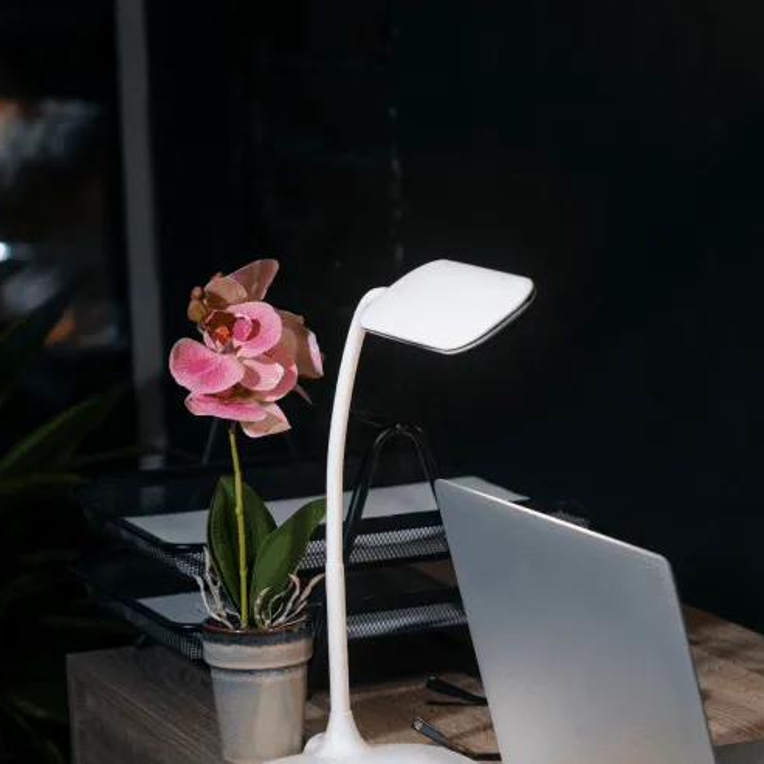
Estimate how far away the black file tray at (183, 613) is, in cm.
182.1
